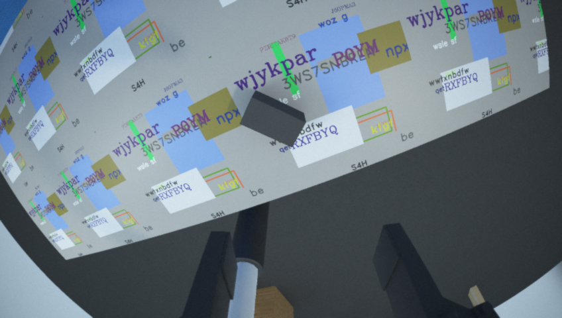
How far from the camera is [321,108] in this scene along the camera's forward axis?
40.3cm

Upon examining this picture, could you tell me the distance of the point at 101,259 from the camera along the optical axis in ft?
6.57

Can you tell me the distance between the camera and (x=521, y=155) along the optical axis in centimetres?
137.5

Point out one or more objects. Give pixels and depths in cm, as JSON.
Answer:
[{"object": "box", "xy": [274, 118], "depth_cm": 36.2}]

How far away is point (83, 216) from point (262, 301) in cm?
173.8

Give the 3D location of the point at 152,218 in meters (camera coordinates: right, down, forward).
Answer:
(-0.298, 0.139, 0.525)

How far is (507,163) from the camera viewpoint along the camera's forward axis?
141.1cm

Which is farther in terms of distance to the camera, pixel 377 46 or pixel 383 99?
pixel 383 99

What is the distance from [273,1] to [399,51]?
8.44 inches

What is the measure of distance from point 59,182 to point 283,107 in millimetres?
622

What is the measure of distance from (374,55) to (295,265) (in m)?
1.80

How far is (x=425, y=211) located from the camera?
1603 millimetres

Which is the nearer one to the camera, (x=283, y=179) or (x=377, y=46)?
(x=377, y=46)

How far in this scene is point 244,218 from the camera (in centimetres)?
67.3

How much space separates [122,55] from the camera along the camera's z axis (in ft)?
1.18

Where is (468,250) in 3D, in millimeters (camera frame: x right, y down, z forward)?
(1789, 877, 1842)

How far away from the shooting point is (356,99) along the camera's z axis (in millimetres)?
394
